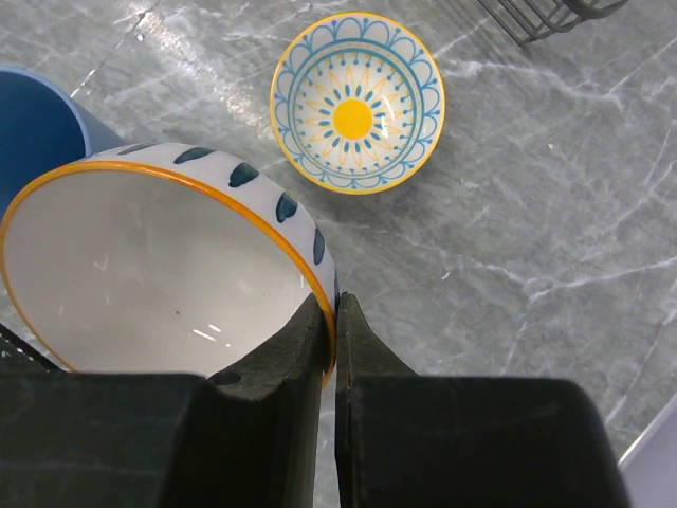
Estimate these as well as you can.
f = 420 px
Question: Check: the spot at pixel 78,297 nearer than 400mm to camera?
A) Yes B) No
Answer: A) Yes

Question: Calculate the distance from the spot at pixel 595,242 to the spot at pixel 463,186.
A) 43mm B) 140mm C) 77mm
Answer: B) 140mm

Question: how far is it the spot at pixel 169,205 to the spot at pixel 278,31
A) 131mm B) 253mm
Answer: B) 253mm

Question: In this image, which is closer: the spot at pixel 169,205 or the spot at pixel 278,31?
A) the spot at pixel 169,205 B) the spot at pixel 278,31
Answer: A) the spot at pixel 169,205

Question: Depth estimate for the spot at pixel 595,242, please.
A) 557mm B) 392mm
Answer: B) 392mm

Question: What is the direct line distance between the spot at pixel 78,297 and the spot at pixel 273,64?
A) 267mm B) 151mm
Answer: A) 267mm

